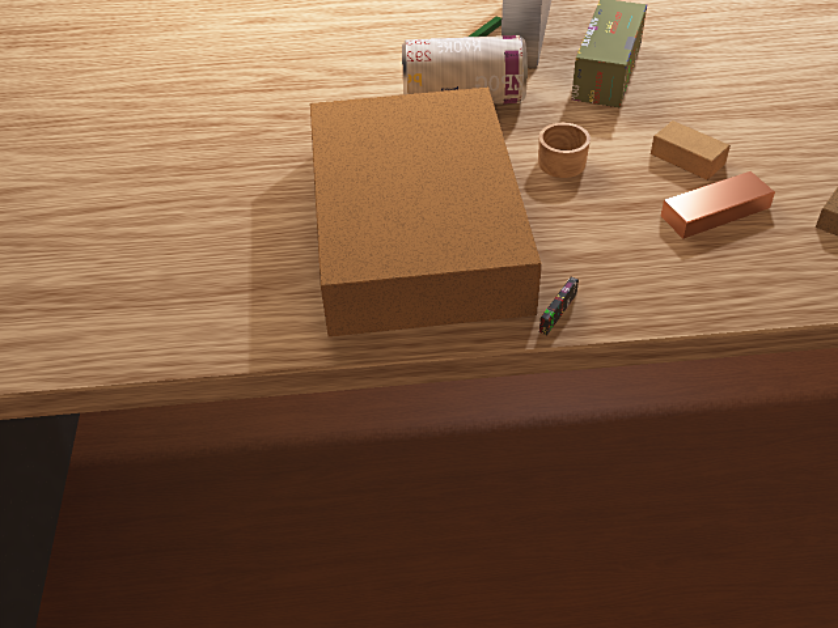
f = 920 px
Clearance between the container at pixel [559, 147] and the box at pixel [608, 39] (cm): 8 cm
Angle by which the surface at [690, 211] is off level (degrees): 0 deg
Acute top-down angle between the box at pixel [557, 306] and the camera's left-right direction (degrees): 57 deg
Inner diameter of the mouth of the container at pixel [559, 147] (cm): 4 cm
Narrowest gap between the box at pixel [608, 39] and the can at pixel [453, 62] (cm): 5 cm
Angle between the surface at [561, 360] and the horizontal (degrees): 90 deg
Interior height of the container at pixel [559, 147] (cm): 3 cm
